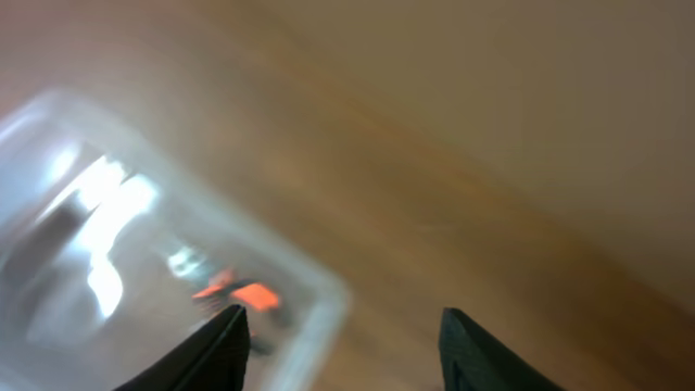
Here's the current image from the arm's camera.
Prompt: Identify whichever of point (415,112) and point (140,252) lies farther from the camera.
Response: Point (415,112)

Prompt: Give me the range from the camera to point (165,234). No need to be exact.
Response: 40 centimetres

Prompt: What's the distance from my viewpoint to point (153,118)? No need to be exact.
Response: 45 centimetres

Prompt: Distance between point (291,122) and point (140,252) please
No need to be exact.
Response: 25 centimetres

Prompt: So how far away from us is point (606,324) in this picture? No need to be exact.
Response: 48 centimetres

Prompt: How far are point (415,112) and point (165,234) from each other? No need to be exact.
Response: 34 centimetres

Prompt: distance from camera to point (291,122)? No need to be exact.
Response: 50 centimetres

